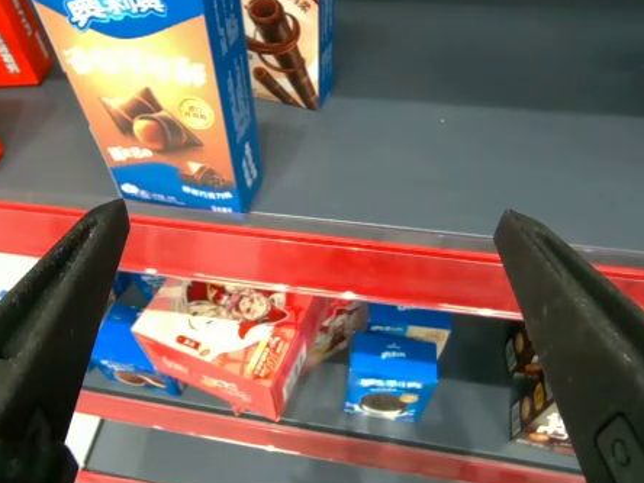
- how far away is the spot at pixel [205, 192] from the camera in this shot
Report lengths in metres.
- About 0.269 metres.
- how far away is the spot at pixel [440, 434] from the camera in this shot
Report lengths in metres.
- About 0.605 metres.
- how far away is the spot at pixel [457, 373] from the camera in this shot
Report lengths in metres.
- About 0.651 metres.
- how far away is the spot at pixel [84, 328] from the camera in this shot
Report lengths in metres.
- About 0.094 metres.
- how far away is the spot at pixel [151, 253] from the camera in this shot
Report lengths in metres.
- About 0.292 metres.
